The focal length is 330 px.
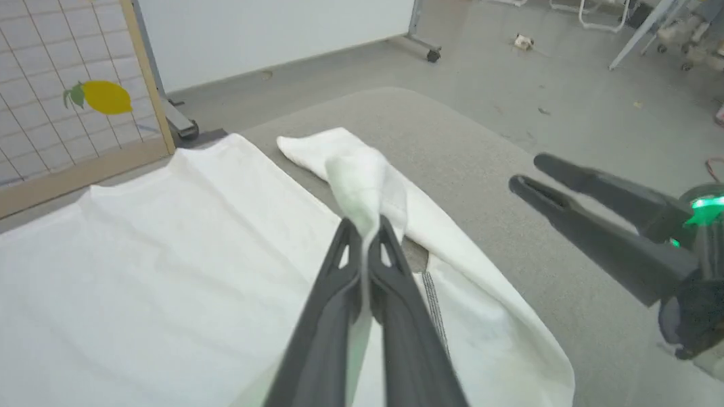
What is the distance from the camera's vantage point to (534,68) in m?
1.665

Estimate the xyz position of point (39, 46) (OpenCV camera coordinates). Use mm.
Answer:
(-581, -283, 554)

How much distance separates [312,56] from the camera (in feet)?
4.058

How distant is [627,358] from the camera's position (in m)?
0.288

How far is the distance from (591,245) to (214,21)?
1067mm

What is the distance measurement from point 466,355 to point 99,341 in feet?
0.882

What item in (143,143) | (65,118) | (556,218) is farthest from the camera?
(143,143)

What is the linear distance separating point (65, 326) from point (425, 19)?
7.082ft

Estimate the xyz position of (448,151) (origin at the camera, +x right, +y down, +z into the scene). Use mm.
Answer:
(117, -70, 454)

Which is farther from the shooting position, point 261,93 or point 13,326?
point 261,93

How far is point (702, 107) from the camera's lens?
1.661 meters

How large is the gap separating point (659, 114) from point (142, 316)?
6.769 feet

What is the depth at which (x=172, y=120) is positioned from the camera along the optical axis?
867mm

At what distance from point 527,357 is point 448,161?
24.6 cm

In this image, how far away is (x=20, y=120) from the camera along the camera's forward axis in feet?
1.956

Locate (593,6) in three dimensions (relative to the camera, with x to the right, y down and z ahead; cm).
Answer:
(174.3, -149.1, 248.8)

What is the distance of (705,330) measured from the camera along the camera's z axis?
0.476 feet

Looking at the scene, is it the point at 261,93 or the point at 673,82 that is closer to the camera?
the point at 261,93

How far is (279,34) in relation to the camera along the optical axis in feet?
3.566

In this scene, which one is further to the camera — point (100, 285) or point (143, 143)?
point (143, 143)

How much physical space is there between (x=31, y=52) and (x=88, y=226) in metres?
0.524

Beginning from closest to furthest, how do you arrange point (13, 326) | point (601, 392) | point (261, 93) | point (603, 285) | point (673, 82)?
1. point (13, 326)
2. point (601, 392)
3. point (603, 285)
4. point (261, 93)
5. point (673, 82)

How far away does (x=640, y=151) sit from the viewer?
127.8 cm
